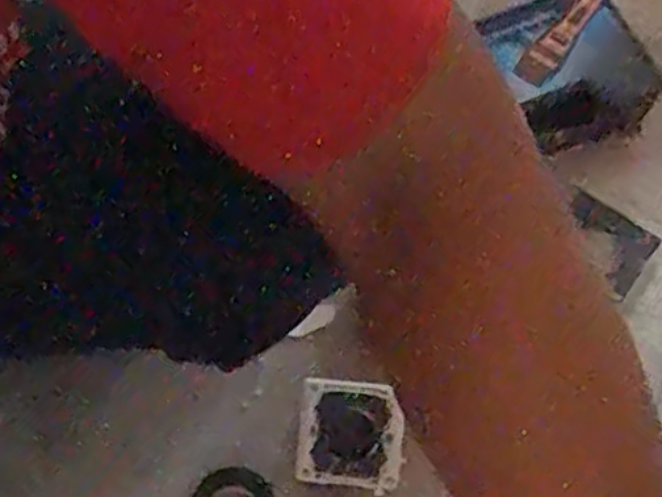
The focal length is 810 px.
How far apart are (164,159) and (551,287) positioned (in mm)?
179

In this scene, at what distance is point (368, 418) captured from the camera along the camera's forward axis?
639mm

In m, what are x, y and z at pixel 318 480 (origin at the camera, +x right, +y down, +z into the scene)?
(-0.010, 0.185, 0.645)

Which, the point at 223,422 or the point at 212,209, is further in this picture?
the point at 223,422

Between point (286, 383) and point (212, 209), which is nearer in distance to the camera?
point (212, 209)

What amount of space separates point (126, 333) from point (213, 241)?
0.248 feet

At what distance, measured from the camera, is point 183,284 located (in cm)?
39.1

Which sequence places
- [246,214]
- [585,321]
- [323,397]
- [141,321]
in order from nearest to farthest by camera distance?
[585,321], [246,214], [141,321], [323,397]

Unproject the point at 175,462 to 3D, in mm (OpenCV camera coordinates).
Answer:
(-126, 173, 650)

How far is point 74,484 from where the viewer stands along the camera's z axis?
0.643 m

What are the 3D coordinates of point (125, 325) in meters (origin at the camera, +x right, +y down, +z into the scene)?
(-0.104, 0.039, 0.407)

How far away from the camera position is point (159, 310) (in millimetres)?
399

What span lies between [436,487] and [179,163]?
1.272ft

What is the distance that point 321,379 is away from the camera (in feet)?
2.102

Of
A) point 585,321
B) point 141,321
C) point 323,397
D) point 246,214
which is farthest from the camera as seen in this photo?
point 323,397

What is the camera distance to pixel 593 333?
10.74 inches

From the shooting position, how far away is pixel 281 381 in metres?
0.647

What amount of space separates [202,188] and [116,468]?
14.50 inches

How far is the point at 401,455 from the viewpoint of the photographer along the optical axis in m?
0.641

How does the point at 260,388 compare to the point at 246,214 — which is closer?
the point at 246,214

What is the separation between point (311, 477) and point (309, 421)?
4.5cm

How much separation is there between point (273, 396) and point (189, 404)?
0.069m

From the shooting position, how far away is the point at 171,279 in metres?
0.392
